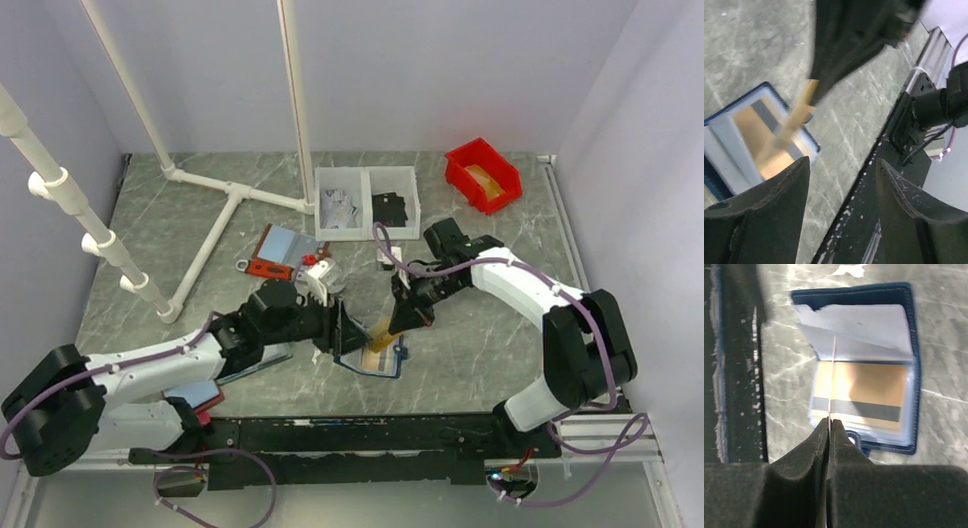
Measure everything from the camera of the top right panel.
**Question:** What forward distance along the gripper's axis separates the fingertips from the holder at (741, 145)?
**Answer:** about 0.060 meters

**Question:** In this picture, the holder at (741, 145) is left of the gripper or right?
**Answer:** left

